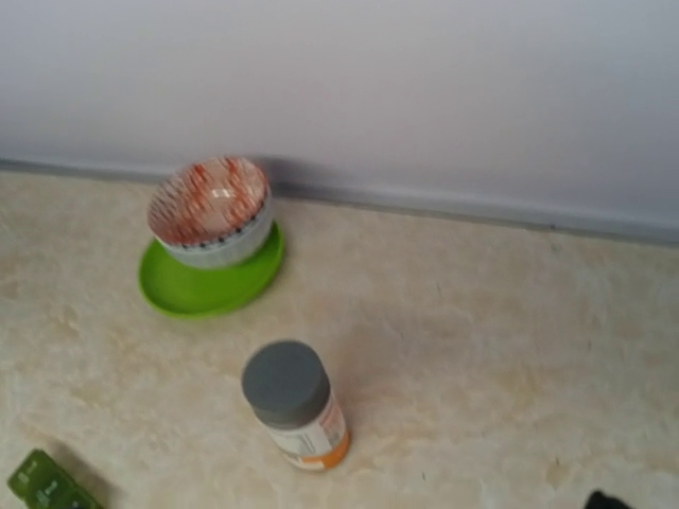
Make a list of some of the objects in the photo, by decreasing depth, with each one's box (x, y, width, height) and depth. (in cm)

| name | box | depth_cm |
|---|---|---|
| red and white bowl | [147, 157, 127, 111] | 54.6 |
| green plate | [139, 223, 145, 95] | 52.6 |
| green plastic block | [7, 450, 96, 59] | 38.7 |
| bottle with gray lid | [242, 339, 107, 132] | 32.0 |

